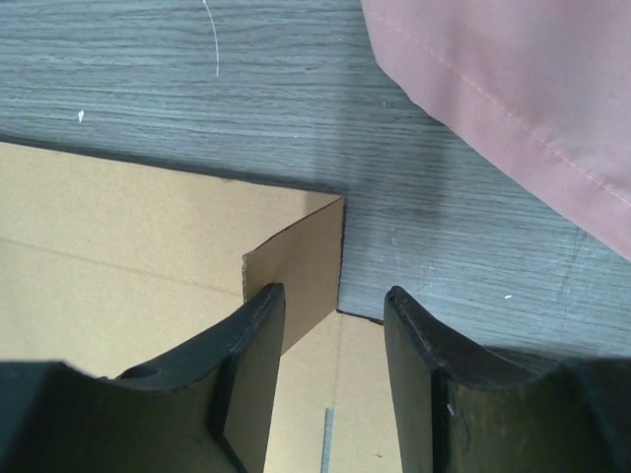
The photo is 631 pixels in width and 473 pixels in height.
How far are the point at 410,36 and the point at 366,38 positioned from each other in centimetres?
2.0

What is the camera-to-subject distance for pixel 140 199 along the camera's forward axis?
218 millimetres

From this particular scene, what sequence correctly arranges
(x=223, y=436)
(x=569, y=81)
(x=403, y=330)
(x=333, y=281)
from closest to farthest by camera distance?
1. (x=223, y=436)
2. (x=403, y=330)
3. (x=569, y=81)
4. (x=333, y=281)

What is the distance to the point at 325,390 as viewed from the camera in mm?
221

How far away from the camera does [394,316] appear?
4.43 inches

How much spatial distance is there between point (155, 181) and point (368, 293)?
0.12 m

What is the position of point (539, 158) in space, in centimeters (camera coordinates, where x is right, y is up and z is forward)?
(8.0, 2.8, 14.7)

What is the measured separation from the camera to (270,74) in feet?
0.57

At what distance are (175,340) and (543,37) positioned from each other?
22.5cm

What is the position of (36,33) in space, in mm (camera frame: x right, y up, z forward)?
(-129, 95, 205)

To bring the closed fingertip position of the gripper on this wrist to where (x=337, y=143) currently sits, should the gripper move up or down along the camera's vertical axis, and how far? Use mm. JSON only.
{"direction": "up", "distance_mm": 58}

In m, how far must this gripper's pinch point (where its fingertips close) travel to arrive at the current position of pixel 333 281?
0.04

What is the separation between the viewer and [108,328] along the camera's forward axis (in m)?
0.26

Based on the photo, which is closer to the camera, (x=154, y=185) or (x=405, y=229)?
(x=405, y=229)

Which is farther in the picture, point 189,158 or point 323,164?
point 189,158

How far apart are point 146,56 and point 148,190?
6.1cm

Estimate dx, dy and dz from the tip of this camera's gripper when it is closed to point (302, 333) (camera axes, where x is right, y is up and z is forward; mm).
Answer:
(-11, -20, 28)

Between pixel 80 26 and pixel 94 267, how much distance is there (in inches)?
4.85

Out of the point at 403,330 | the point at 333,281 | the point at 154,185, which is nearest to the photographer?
the point at 403,330

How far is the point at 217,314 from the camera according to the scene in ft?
0.74

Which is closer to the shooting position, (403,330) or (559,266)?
(403,330)

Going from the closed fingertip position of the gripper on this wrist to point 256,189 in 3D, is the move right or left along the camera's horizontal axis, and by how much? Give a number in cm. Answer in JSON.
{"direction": "left", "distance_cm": 3.2}

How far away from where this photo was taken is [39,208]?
0.796 feet

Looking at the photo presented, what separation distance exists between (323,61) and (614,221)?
12.2 centimetres

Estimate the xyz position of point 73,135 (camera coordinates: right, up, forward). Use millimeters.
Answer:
(-120, 50, 219)

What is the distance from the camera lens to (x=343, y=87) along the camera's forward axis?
16.7cm

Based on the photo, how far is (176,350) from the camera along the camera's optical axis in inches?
3.56
